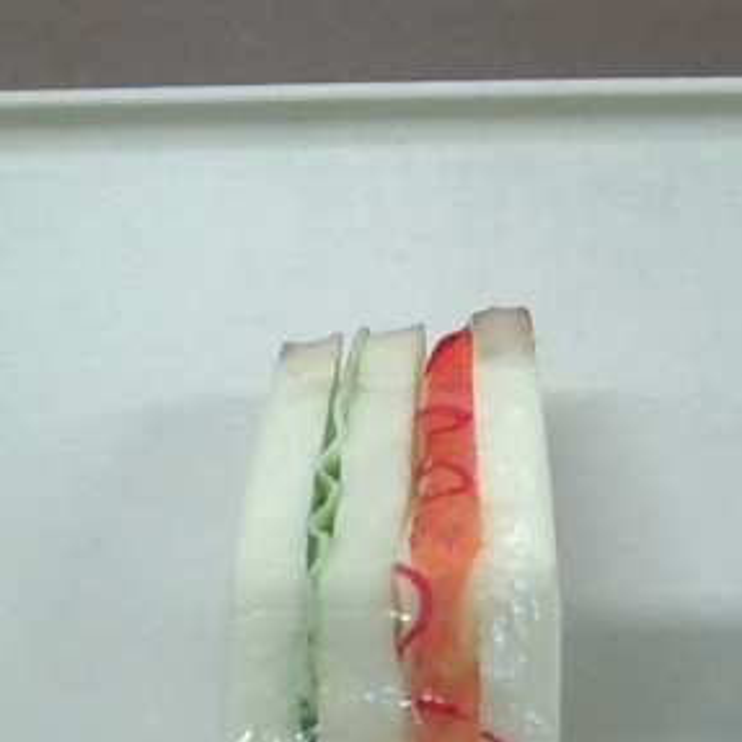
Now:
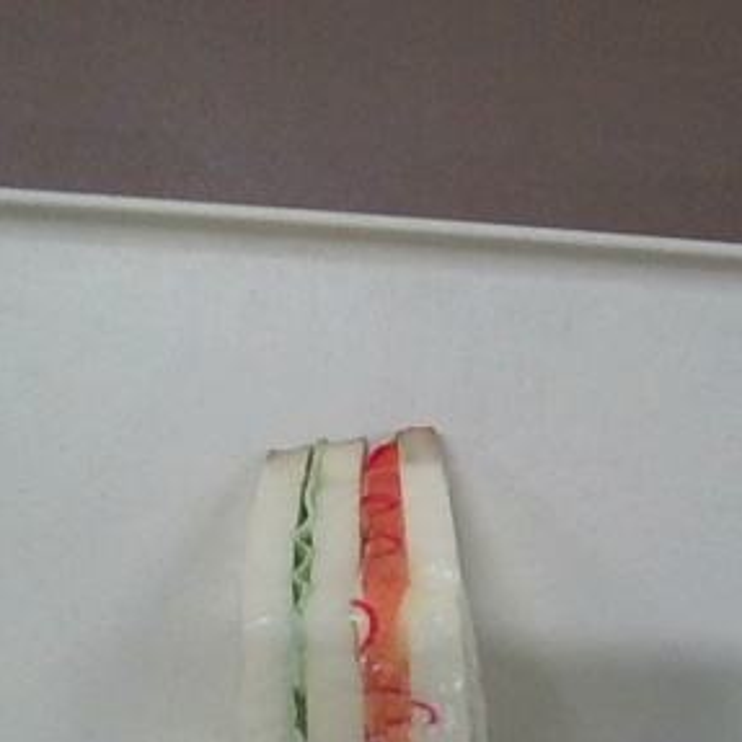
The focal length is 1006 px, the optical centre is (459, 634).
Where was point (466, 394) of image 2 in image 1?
[558, 285]
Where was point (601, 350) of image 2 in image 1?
[709, 220]
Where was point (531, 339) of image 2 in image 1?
[628, 215]
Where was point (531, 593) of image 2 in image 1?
[646, 508]
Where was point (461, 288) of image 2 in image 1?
[544, 162]
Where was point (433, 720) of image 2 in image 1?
moved
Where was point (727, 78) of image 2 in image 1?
out of view
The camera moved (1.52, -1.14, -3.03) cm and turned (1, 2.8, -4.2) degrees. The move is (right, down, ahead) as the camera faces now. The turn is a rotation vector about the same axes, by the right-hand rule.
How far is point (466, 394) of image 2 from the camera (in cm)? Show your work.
Match in image 1: (558, 285)
Lens distortion: small
Corrected for the turn = (558, 285) rotated by (-1, -2.8, 4.2) degrees = (533, 312)
Shift in y = 312 - 394 = -82 px
Pixels from centre = 312 - 634 = -322 px
Depth = (focal length * move down - pixels from centre * move ahead) / shift = (1006 * (-1.14) - (-322) * (-3.03)) / (-82) = (-1146.84 - 975.66) / (-82) = -2122.5 / (-82) = 25.9 cm
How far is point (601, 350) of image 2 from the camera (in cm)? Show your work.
Match in image 1: (709, 220)
Lens distortion: small
Corrected for the turn = (709, 220) rotated by (-1, -2.8, 4.2) degrees = (684, 262)
Shift in y = 262 - 350 = -88 px
Pixels from centre = 262 - 634 = -372 px
Depth = (focal length * move down - pixels from centre * move ahead) / shift = (1006 * (-1.14) - (-372) * (-3.03)) / (-88) = (-1146.84 - 1127.16) / (-88) = -2274 / (-88) = 25.8 cm
